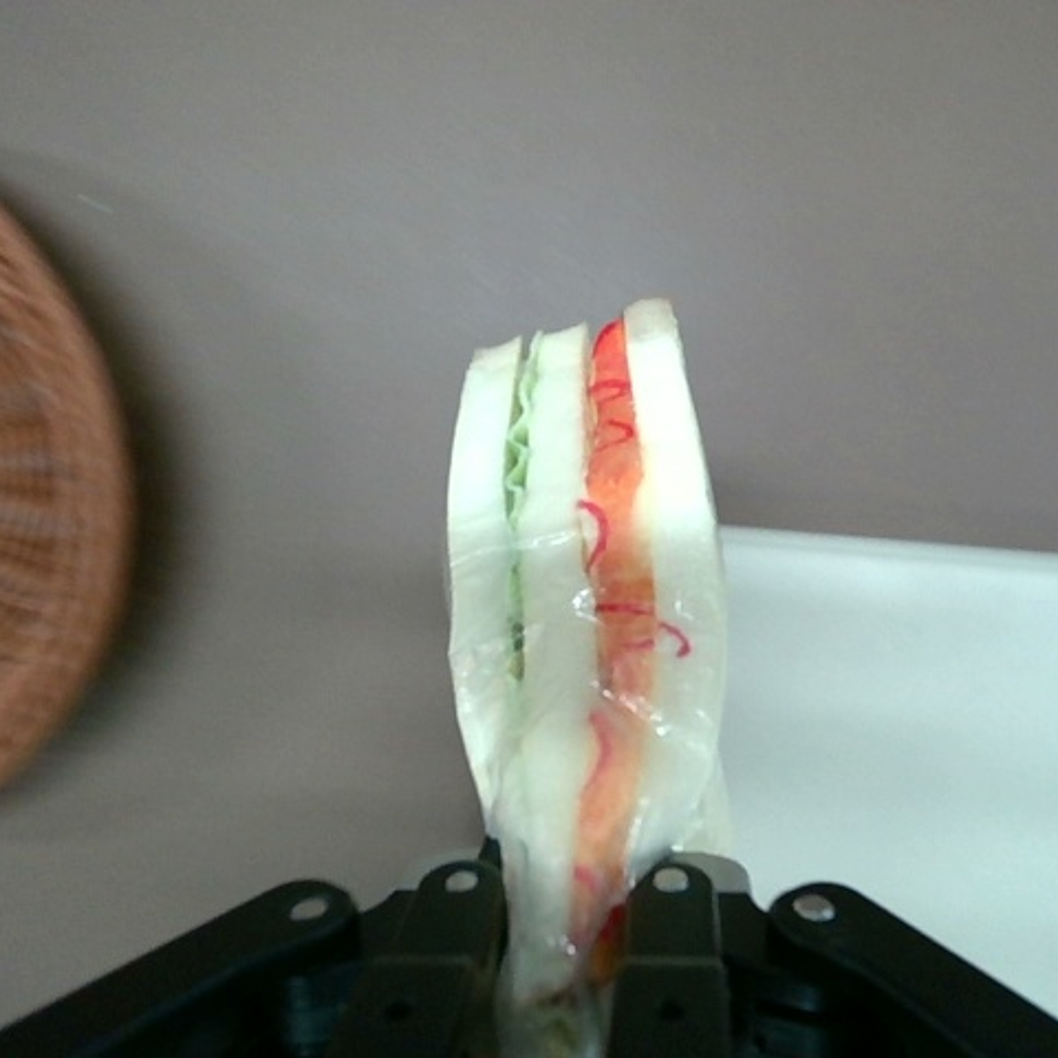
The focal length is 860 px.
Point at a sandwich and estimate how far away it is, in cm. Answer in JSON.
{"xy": [587, 638], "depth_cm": 14.0}
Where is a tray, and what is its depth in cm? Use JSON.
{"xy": [1006, 772], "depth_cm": 41.6}
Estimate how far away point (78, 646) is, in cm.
31.9
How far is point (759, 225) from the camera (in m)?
0.38
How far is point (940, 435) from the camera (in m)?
0.39
